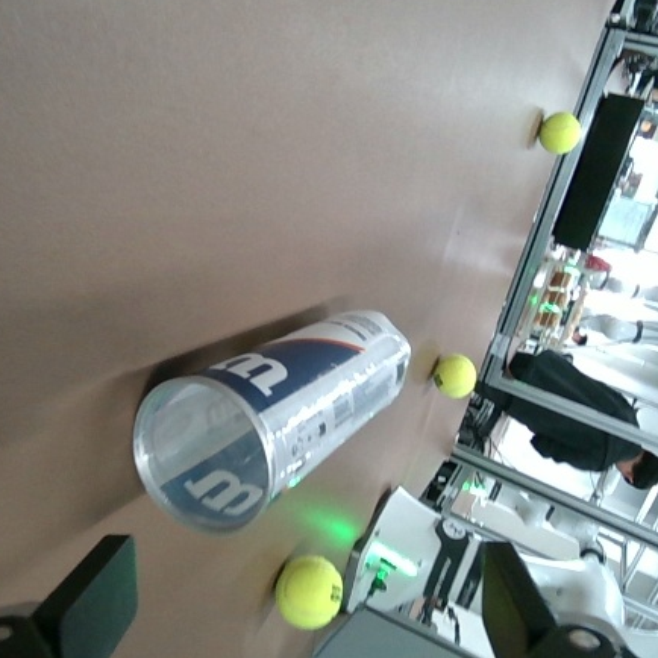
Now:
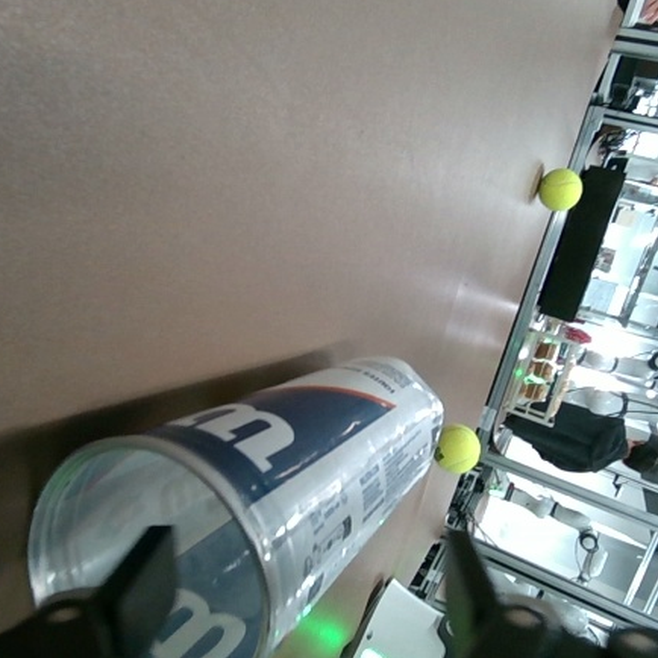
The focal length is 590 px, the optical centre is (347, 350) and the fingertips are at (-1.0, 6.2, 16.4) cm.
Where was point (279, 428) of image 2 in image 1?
[278, 368]
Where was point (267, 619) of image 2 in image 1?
[269, 483]
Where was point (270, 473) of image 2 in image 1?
[271, 397]
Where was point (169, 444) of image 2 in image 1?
[210, 380]
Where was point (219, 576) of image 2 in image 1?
[244, 462]
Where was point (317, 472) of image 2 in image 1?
[301, 396]
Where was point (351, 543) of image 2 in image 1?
[327, 440]
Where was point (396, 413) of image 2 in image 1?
[365, 355]
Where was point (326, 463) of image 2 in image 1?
[308, 390]
